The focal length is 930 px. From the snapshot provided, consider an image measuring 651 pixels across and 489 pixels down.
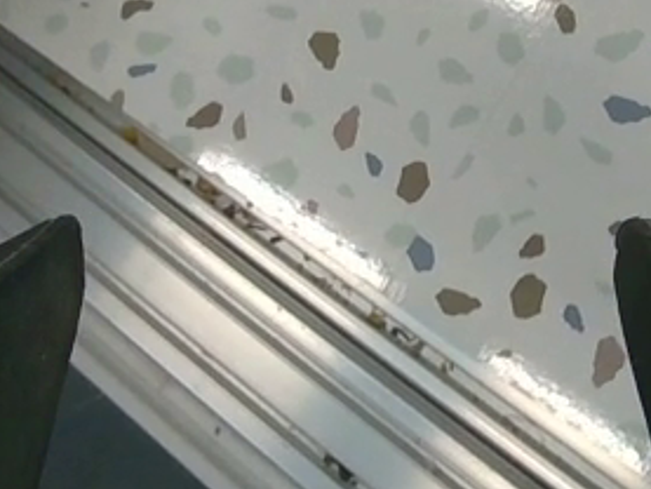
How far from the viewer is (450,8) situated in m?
0.410

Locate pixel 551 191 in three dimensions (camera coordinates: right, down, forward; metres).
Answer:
(0.096, -0.023, 0.391)

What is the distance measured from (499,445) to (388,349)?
61 mm

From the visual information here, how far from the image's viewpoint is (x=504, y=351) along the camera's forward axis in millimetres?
397

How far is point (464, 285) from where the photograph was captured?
15.89 inches

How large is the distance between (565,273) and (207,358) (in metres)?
0.170

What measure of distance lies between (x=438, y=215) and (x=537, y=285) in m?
0.052

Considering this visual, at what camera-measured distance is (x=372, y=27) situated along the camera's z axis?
0.423 m

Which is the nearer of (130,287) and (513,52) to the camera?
(513,52)

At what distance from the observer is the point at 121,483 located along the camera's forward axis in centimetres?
45.7

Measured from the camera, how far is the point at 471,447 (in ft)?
1.312

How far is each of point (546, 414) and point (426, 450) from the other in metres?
0.054

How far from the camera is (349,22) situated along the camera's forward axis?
0.427 meters

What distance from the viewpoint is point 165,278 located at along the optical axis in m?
0.455

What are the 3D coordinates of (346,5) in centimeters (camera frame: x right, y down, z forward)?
(1.0, -11.3, 42.8)

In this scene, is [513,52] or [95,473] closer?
[513,52]

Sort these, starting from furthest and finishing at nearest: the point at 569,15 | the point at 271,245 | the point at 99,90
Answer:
the point at 99,90 > the point at 271,245 > the point at 569,15

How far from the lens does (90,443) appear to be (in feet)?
1.522

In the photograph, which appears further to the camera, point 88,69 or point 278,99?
point 88,69

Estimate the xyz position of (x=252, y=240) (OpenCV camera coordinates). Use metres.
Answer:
(-0.034, -0.002, 0.440)

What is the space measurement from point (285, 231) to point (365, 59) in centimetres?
8.8

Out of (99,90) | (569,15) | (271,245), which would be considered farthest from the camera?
(99,90)

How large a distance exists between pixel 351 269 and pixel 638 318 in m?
0.286
